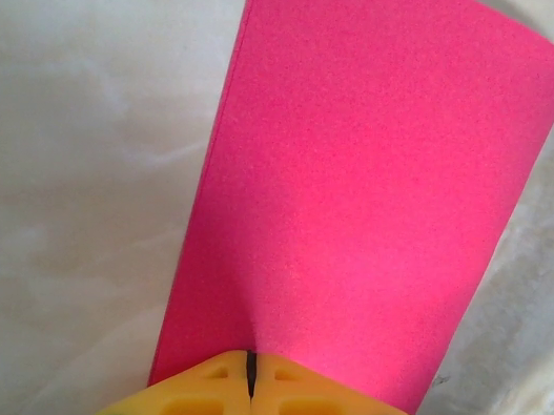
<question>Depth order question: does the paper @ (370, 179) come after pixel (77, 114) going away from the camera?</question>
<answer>Yes</answer>
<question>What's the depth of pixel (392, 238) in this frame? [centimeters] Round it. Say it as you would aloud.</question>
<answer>Eleven centimetres</answer>
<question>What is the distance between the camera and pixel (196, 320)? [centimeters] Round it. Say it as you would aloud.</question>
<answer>Eight centimetres</answer>
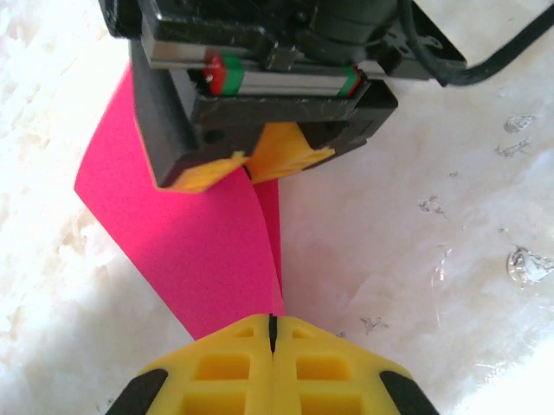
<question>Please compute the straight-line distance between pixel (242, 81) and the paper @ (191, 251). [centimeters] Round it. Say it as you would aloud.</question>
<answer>Twelve centimetres</answer>
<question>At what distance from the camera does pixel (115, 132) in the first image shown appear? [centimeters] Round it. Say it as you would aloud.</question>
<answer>Six centimetres</answer>
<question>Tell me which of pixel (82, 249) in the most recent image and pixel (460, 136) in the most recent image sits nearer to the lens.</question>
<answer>Pixel (460, 136) in the most recent image</answer>
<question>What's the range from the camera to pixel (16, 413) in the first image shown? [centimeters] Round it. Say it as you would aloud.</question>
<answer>Seven centimetres</answer>
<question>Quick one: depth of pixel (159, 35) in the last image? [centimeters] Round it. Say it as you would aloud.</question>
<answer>Six centimetres</answer>
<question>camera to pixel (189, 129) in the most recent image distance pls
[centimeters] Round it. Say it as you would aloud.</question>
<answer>Ten centimetres</answer>
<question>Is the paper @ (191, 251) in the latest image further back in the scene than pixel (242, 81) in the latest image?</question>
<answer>Yes</answer>
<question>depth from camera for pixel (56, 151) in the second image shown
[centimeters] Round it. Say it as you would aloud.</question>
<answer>Twenty-four centimetres</answer>
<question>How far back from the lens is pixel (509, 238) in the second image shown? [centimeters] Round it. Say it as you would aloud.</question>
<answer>Thirteen centimetres</answer>
